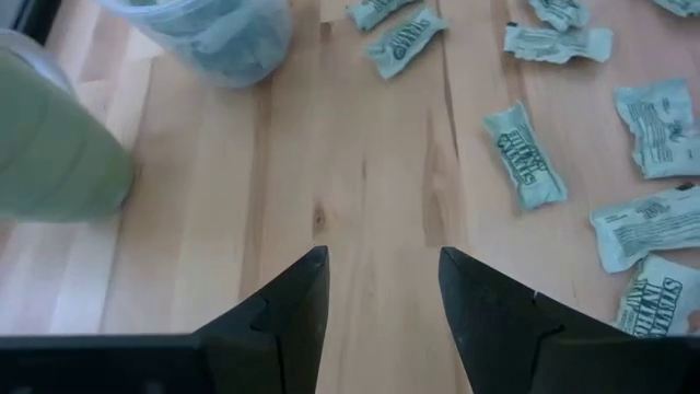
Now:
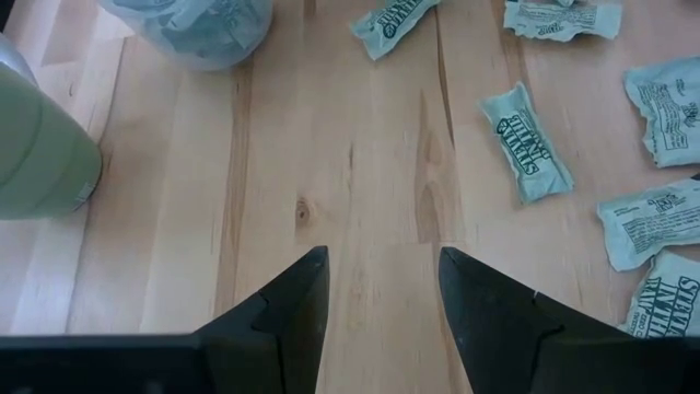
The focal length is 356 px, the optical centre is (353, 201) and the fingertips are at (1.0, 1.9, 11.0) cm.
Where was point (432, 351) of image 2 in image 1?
[438, 350]
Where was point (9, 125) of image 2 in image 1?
[61, 137]
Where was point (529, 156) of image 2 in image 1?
[527, 168]
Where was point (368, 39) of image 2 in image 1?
[379, 61]
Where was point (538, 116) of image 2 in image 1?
[535, 131]
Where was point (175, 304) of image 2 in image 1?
[201, 305]
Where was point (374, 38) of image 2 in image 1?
[385, 60]
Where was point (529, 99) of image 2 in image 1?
[528, 116]
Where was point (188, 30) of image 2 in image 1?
[217, 52]
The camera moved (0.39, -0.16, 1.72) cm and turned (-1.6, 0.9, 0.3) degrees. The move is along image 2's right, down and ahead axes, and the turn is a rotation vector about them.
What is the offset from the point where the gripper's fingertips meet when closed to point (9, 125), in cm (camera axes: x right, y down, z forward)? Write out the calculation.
Match in image 1: (61, 137)
Lens distortion: small
Without the rotation = (61, 137) rotated by (1.6, -0.9, -0.3) degrees = (50, 127)
Parallax in x = 50 − 9 = 41 px
Pixels from centre = 50 − 353 = -303 px
Depth = (focal length × move right − pixels from centre × move ahead) ÷ parallax = (356 × 0.39 − (-303) × 1.72) ÷ 41 = (138.84 − (-521.16)) ÷ 41 = 660 ÷ 41 = 16.1 cm
Right of the camera ≈ -15.8 cm
Down from the camera ≈ -3.5 cm
Offset = (right, down, depth) − fingertips = (-15.8, -3.5, 16.1) − (1.0, 1.9, 11.0) = (-16.8, -5.4, 5.1) cm
Would closing now pinch that exact spot? no
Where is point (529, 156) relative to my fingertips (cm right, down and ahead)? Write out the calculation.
Match in image 1: (527, 168)
Lens distortion: small
Without the rotation = (527, 168) rotated by (1.6, -0.9, -0.3) degrees = (520, 157)
Parallax in x = 520 − 529 = -9 px, too small to triangulate
Depth ≈ 16.9 cm
Right of the camera = (x − centre x) × depth ÷ focal length = (529 − 353) × 16.9 ÷ 356 = 8.4 cm
Down from the camera = (y − centre y) × depth ÷ focal length = (156 − 201) × 16.9 ÷ 356 = -2.1 cm
Offset = (right, down, depth) − fingertips = (8.4, -2.1, 16.9) − (1.0, 1.9, 11.0) = (7.4, -4.0, 5.9) cm
Would closing now pinch that exact spot? no
